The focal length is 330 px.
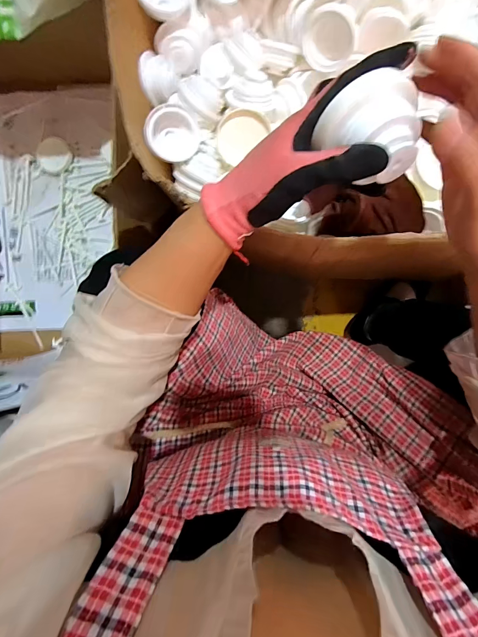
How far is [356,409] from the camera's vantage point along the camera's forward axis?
17.71 inches

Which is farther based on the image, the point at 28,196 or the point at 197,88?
the point at 28,196

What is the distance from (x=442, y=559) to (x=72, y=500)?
0.224m

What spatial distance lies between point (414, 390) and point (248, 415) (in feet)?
0.668

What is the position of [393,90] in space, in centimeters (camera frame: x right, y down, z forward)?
(10.5, -15.4, 20.3)

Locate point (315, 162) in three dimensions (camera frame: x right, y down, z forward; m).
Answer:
(0.052, -0.105, 0.207)

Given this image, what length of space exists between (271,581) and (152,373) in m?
0.166

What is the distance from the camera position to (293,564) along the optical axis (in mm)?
246

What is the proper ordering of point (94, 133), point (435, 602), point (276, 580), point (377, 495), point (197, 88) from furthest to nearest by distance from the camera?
point (94, 133) > point (197, 88) > point (377, 495) > point (276, 580) > point (435, 602)

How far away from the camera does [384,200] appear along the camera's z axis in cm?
42.2

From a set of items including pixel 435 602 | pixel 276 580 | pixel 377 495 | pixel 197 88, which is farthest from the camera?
pixel 197 88

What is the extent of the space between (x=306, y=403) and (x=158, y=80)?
501mm

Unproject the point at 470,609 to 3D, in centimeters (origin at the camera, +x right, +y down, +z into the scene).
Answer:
(12.3, 15.0, 19.8)

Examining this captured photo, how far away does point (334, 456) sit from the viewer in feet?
1.006

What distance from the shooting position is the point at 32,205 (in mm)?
772

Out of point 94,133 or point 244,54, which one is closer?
point 244,54

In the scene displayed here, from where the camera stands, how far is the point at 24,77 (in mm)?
800

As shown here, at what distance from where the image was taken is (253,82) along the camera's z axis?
0.429m

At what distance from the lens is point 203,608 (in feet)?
0.627

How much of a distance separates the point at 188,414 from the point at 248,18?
56.0cm

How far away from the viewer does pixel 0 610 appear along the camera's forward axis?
16.9 centimetres

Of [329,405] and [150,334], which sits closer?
[150,334]
